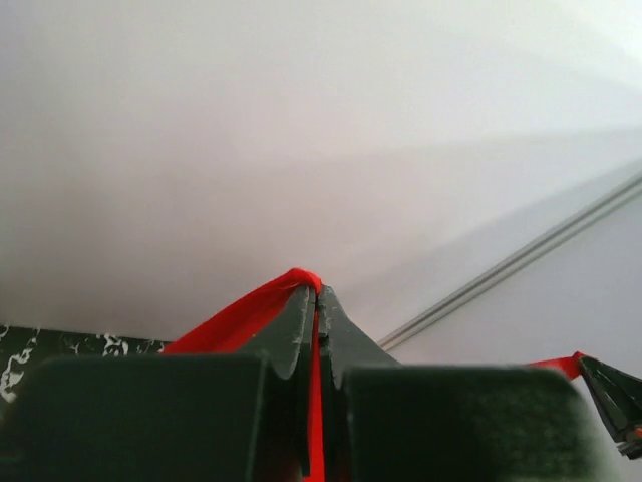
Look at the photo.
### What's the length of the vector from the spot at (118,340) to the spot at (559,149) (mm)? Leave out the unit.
792

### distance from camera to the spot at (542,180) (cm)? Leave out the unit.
67.4

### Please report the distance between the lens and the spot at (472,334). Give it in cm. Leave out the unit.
90.5

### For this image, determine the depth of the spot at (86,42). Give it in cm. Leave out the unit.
31.5

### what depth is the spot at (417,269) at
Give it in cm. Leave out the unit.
79.2

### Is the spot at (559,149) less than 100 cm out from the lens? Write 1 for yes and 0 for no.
1

